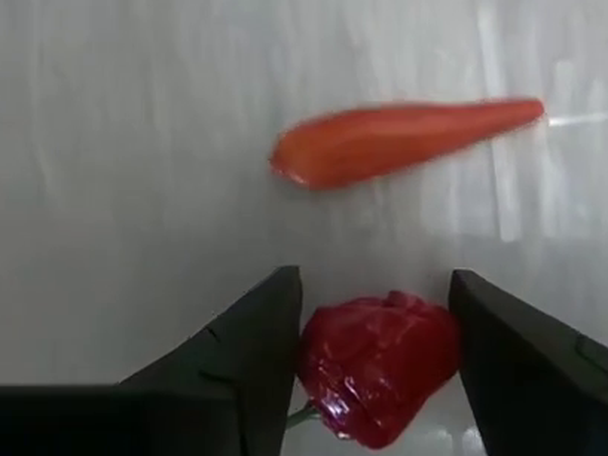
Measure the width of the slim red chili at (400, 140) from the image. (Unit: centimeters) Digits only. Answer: 1.4
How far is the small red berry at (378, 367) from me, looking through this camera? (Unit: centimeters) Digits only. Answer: 9.1
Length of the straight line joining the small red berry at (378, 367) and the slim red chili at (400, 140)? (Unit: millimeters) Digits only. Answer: 45
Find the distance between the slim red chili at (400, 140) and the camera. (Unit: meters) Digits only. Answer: 0.099
